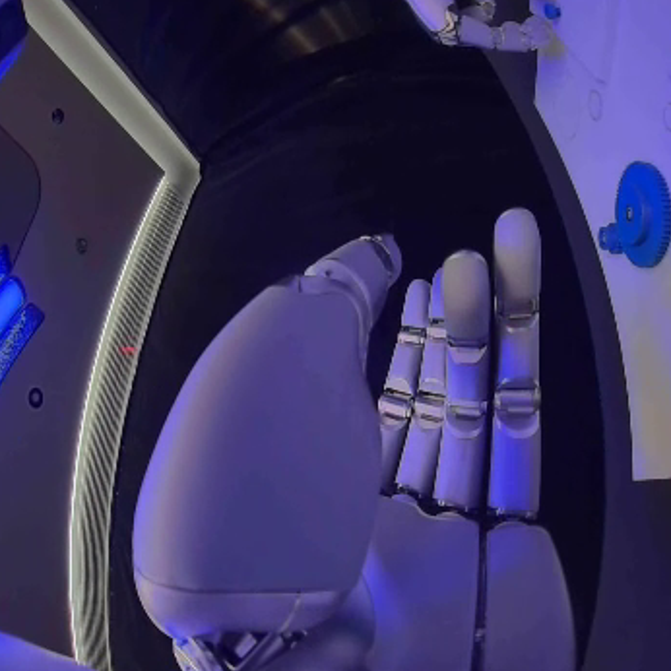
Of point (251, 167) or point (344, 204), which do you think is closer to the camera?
point (344, 204)

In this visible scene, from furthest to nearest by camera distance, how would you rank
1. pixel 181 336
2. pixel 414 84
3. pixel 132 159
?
1. pixel 132 159
2. pixel 181 336
3. pixel 414 84

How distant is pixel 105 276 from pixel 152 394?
777 millimetres

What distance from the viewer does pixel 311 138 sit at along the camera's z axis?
3.422 feet

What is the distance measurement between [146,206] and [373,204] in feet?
5.586

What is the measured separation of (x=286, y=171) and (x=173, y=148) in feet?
4.504

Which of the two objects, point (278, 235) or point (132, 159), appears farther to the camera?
point (132, 159)

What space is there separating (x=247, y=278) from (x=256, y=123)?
37.68 inches

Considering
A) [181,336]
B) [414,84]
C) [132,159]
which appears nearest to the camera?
[414,84]

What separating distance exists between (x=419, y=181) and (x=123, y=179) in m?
1.936

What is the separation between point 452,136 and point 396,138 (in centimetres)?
19.9

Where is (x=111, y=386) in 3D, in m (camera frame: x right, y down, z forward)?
(-1.278, 0.228, 1.171)

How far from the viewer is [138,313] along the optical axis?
1.340 m

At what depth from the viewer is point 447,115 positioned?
28.82 inches

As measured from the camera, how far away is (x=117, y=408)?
1165 mm

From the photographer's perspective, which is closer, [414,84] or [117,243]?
[414,84]

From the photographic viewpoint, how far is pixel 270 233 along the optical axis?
3.230 feet

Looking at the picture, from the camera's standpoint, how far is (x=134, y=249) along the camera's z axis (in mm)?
1392

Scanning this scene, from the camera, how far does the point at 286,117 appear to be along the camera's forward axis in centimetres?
121.7

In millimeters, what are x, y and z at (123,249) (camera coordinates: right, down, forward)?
(-1400, -461, 1373)

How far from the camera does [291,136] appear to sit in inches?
44.28

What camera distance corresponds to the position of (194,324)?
1.071 meters

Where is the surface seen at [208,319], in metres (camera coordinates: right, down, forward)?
(-0.534, -0.057, 1.035)
